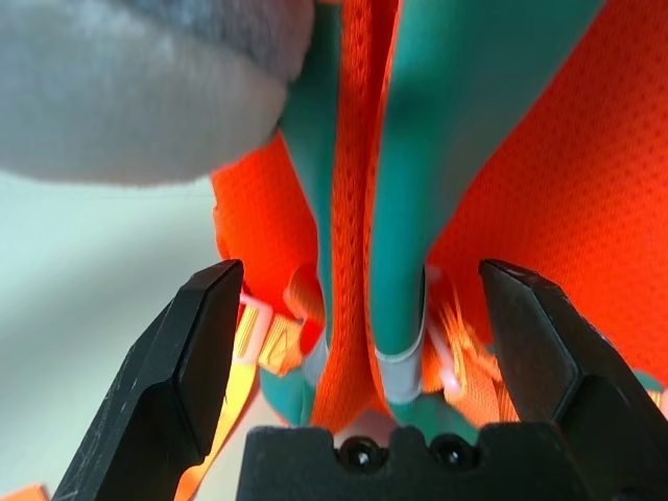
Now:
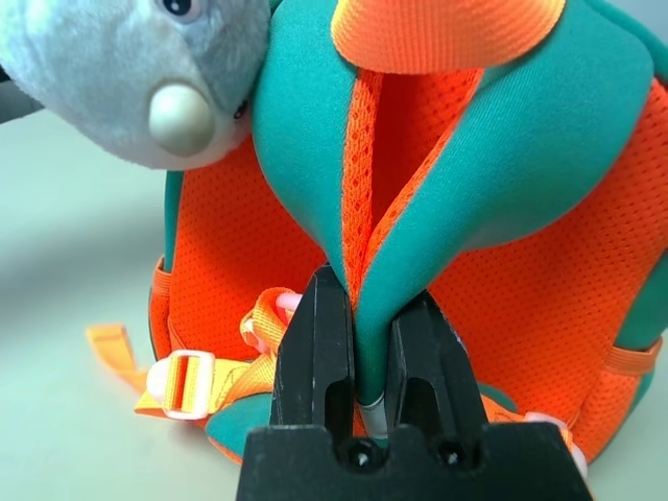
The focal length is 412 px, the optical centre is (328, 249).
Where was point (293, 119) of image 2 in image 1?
out of view
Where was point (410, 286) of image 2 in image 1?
moved
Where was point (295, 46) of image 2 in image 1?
out of view
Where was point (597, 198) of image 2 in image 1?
out of view
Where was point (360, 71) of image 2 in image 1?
out of view
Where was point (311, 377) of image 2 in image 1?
on the gripper
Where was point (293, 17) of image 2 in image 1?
out of view
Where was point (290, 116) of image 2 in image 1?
out of view
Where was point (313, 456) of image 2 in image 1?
on the gripper
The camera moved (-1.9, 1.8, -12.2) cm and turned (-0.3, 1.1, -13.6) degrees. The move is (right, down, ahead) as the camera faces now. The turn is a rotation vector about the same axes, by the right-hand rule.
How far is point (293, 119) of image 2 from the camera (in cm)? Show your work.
In image 1: out of view, so can't triangulate
Estimated depth ≈ 11.3 cm
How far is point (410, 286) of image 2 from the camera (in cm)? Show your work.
In image 1: it moved, so can't triangulate
Estimated depth ≈ 9.9 cm
